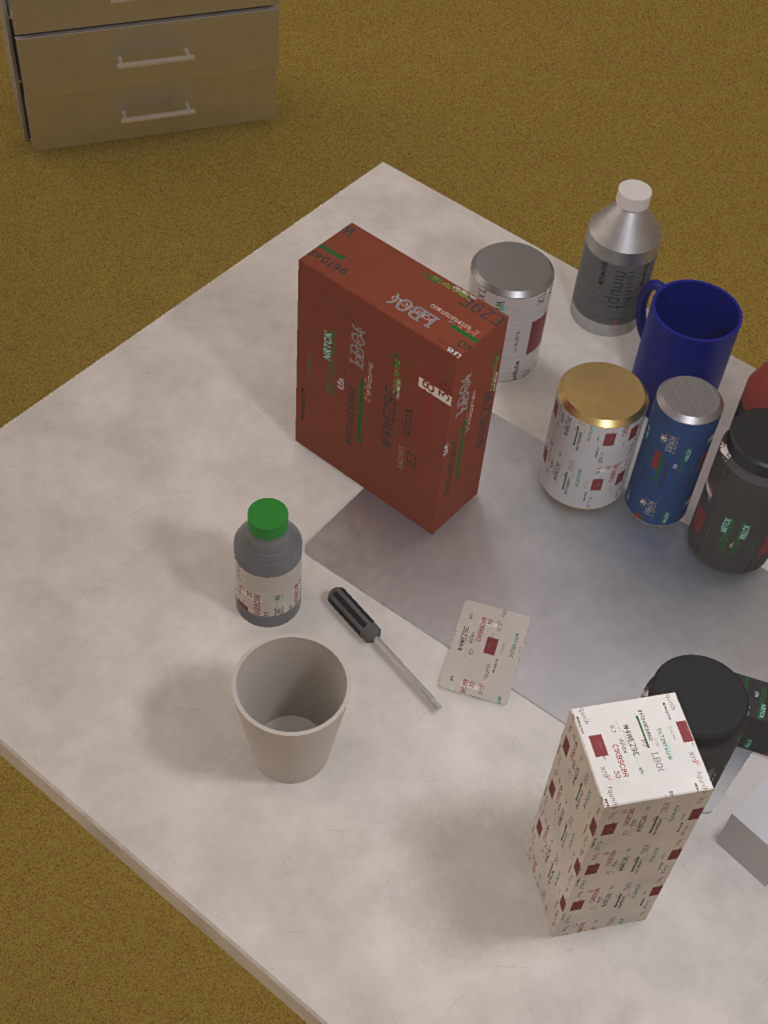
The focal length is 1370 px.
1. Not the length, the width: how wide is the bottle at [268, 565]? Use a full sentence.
For the bottle at [268, 565], the width is 50mm.
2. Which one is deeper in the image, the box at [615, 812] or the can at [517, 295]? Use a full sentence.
As for the can at [517, 295] and the box at [615, 812], the farther away is the can.
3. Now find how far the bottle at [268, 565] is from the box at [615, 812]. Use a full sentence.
The distance of the box at [615, 812] from the bottle at [268, 565] is about 340mm.
